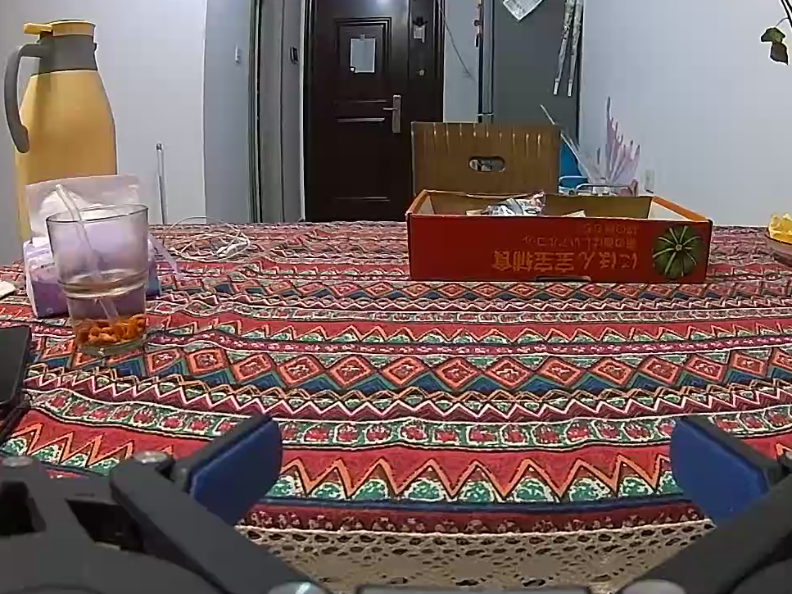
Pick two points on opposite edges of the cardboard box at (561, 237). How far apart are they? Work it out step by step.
Real span: about 31.8 cm
Edge pixels: (409, 235), (710, 240)
Span in the image = sqrt((710 - 409)^2 + (240 - 235)^2) = 301 px
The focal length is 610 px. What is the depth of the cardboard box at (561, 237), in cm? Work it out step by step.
Depth = focal length * real span / span in the image = 610 * 31.8 / 301 = 64.4 cm
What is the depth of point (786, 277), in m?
0.669
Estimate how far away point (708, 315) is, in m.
0.532
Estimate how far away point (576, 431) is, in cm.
32.1
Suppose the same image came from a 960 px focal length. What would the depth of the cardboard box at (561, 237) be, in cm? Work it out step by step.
Depth = focal length * real span / span in the image = 960 * 31.8 / 301 = 101.4 cm
